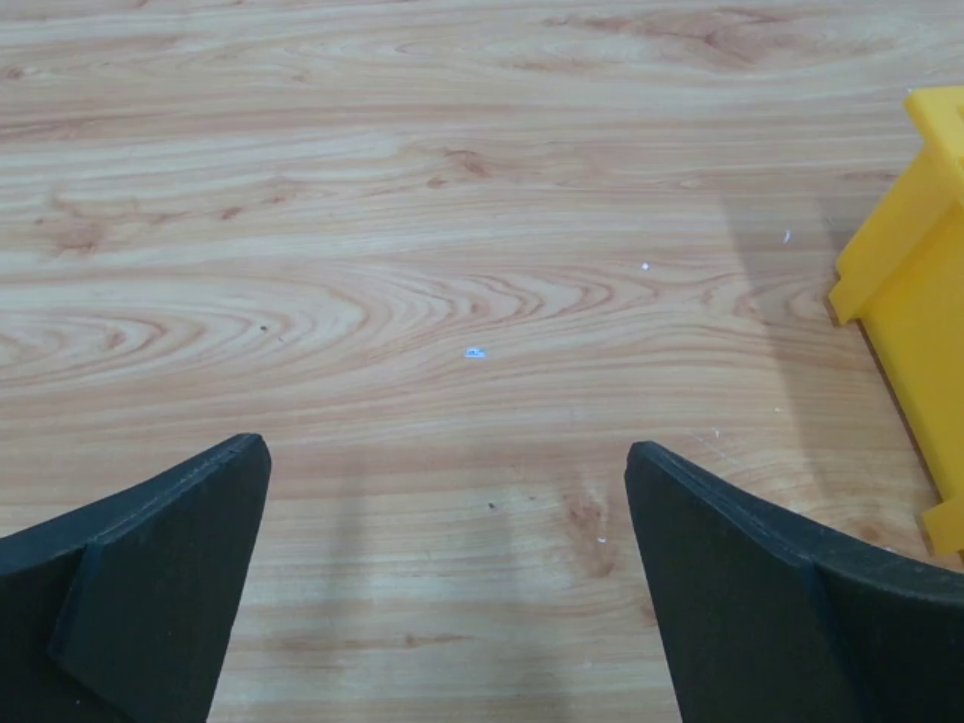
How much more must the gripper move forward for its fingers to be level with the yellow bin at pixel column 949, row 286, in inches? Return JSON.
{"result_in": 2.6}
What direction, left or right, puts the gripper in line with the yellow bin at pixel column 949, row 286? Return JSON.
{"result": "right"}
